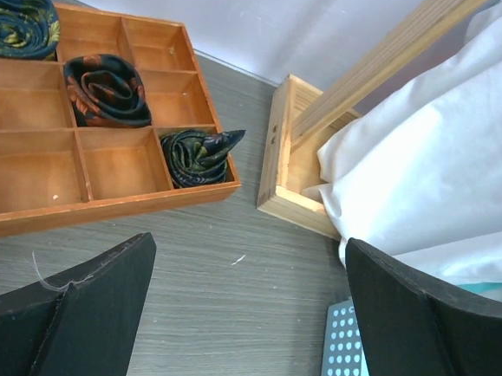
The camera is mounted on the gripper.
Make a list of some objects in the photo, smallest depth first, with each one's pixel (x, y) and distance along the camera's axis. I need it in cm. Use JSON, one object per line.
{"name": "rolled patterned cloth", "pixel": [104, 90], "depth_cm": 37.9}
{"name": "rolled patterned cloth", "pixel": [194, 158], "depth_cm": 38.9}

